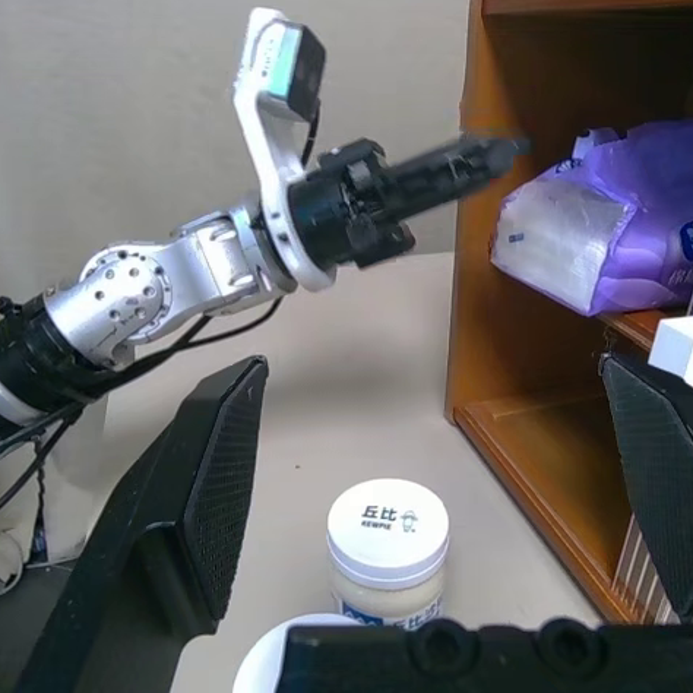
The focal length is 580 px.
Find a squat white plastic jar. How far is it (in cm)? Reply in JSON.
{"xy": [388, 524], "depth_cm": 24.3}
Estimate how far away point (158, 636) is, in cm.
7.0
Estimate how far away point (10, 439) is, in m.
0.305
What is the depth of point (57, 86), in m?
0.880
